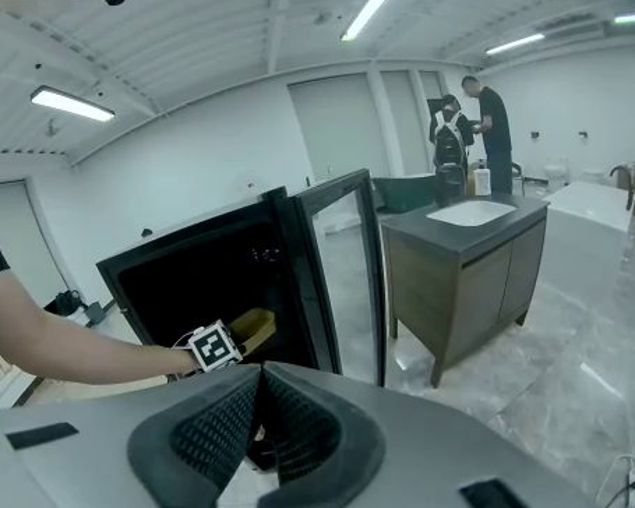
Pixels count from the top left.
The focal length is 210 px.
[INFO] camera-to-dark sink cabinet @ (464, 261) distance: 0.69 m.
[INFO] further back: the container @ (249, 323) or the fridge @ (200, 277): The container.
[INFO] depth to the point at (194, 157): 2.83 m.
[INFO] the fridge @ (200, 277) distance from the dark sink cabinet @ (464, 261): 0.81 m.
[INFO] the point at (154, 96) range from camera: 2.15 m.
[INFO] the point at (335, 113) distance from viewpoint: 3.47 m.
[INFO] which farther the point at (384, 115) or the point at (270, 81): The point at (384, 115).
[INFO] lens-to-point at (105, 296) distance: 2.51 m.
